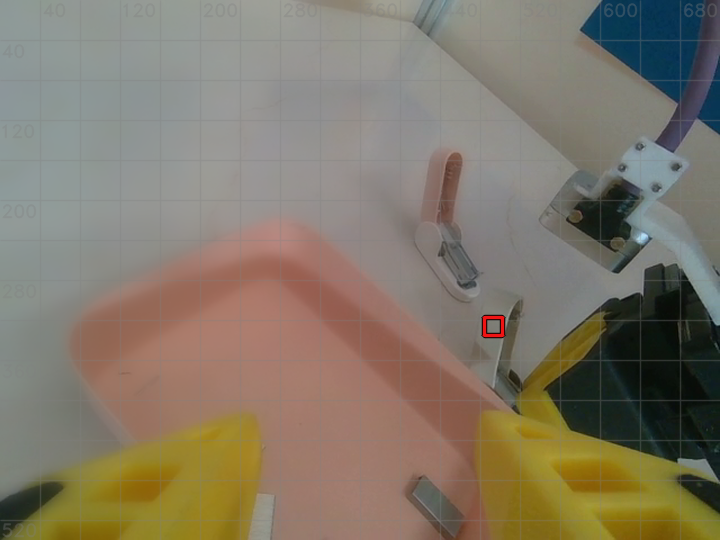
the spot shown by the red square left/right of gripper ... right
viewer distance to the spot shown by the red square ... 23.3cm
